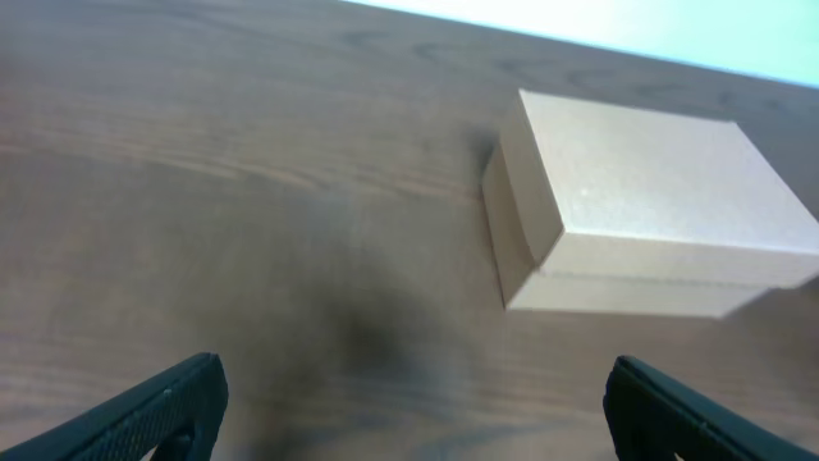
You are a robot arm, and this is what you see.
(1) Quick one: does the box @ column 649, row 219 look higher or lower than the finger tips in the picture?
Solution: higher
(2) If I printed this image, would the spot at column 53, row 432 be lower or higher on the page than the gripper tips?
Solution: lower
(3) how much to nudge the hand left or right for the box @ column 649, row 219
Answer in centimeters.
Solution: right 14.3 cm
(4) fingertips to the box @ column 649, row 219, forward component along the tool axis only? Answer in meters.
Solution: 0.156 m
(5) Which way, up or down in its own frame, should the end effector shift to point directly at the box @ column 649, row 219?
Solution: down
